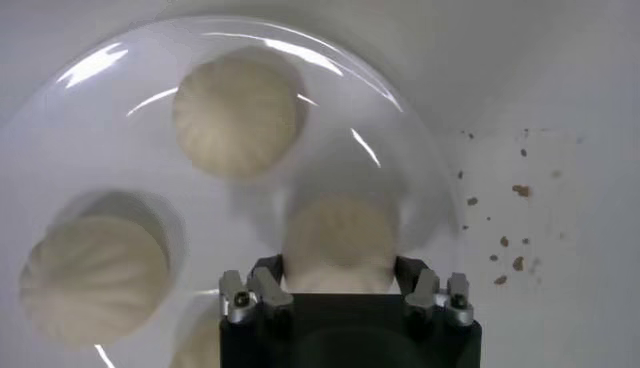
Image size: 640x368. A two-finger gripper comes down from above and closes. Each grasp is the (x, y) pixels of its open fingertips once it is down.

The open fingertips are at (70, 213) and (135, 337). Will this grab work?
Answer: Yes

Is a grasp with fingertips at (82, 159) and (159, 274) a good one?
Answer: No

